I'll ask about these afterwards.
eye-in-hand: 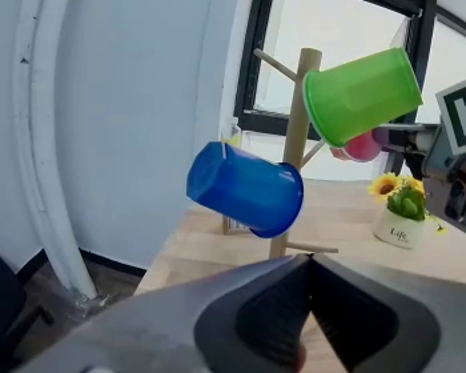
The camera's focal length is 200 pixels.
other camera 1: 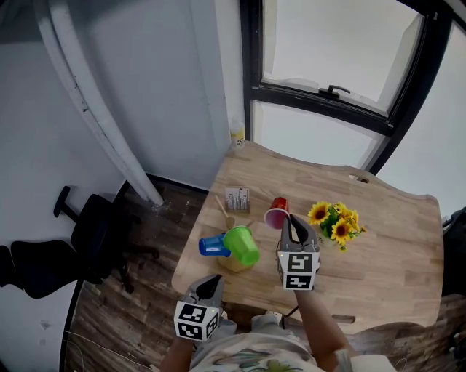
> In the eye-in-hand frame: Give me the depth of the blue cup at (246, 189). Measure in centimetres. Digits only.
14.2
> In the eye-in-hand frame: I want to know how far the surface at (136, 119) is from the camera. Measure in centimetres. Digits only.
78.3
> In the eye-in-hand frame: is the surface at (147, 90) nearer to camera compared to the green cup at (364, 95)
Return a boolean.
False
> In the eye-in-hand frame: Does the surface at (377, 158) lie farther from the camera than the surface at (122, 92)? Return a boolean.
True
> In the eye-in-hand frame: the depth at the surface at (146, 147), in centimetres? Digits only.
82.3
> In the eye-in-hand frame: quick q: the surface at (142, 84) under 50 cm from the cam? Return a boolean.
False
